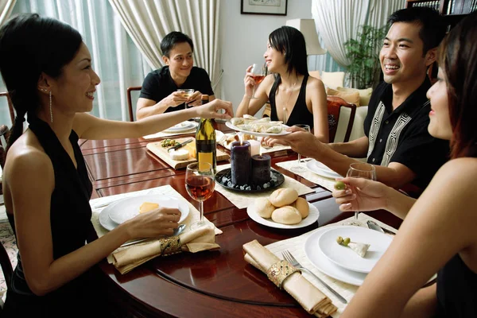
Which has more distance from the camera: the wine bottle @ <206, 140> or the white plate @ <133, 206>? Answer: the wine bottle
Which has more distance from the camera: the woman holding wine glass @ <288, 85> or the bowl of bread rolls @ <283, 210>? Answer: the woman holding wine glass
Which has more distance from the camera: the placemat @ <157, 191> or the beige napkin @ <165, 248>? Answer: the placemat
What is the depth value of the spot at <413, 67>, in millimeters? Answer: 1902 mm
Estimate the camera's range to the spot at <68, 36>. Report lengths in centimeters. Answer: 140.7 cm
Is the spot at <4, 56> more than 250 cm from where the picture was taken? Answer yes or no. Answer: no
